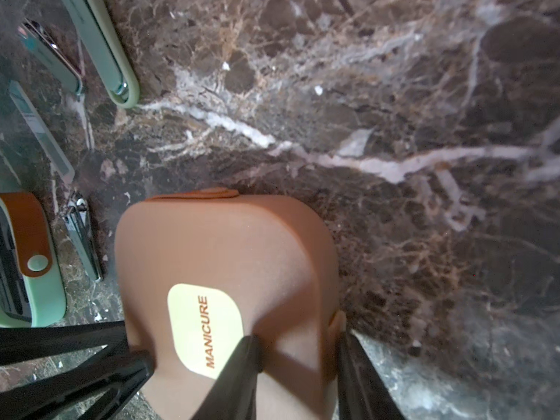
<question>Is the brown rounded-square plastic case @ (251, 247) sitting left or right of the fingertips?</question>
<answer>Left.</answer>
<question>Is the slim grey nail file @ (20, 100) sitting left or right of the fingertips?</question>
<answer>Left.</answer>
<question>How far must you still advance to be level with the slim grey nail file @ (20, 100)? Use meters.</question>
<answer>0.138 m.</answer>
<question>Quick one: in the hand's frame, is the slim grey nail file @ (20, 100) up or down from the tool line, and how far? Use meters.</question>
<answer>Up 0.071 m.</answer>
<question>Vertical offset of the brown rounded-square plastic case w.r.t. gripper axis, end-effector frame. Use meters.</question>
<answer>Up 0.036 m.</answer>
